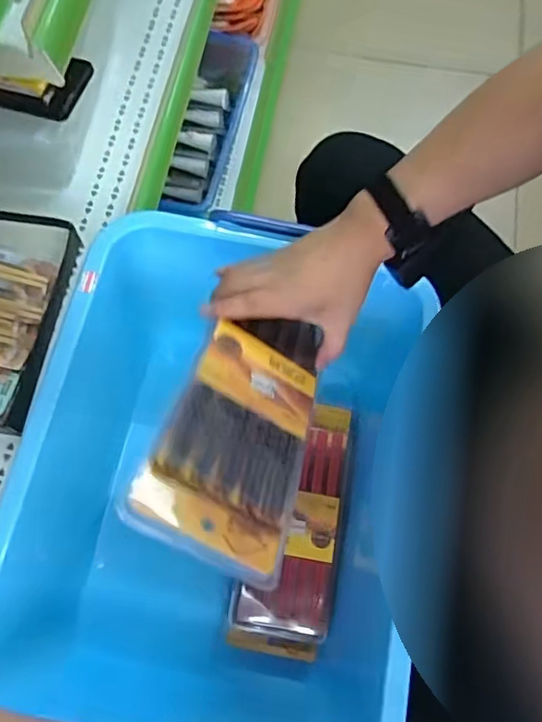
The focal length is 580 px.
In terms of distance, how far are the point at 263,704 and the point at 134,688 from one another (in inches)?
6.13

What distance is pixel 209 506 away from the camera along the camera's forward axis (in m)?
0.41

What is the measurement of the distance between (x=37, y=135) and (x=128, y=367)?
12.50 inches

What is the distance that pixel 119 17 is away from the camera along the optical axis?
2.601ft

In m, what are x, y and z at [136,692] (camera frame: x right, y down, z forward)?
(-0.154, 0.382, 0.669)

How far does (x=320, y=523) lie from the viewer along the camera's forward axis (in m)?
0.72

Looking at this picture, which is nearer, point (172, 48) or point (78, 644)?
point (78, 644)

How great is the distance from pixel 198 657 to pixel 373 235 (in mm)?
554

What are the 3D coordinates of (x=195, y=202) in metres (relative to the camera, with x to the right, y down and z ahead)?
(-0.135, -0.286, 1.045)

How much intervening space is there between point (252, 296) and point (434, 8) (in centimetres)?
183.4

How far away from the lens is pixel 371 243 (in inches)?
19.44

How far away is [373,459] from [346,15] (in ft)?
5.42

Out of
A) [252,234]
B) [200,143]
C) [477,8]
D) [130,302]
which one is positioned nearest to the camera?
[252,234]

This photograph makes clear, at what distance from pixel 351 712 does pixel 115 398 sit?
0.49m

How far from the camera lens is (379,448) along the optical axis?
0.80 meters

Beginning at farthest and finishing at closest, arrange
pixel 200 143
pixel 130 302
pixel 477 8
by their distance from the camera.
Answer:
1. pixel 477 8
2. pixel 200 143
3. pixel 130 302

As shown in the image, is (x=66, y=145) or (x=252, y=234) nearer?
(x=252, y=234)

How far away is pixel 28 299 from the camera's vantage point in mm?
575

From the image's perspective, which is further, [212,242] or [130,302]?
[130,302]

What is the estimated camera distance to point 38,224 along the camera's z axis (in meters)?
0.61

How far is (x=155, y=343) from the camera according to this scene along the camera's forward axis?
0.81 m

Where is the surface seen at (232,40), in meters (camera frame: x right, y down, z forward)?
(-0.073, -0.615, 1.114)

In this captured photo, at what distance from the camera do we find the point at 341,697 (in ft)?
2.35
